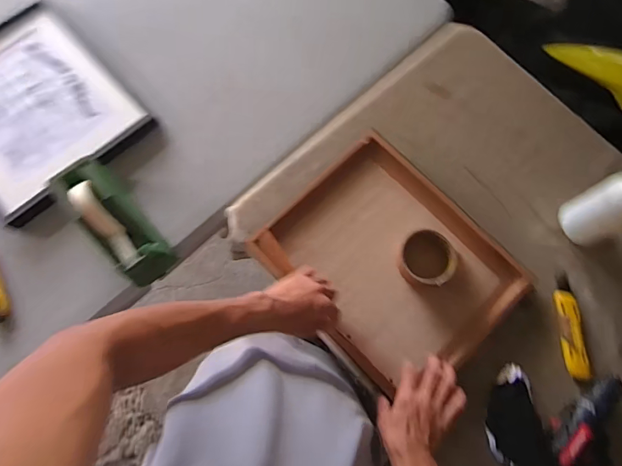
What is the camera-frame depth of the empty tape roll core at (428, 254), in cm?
66.9
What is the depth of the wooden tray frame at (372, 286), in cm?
68.5
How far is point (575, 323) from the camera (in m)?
0.67
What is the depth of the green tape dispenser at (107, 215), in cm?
67.7
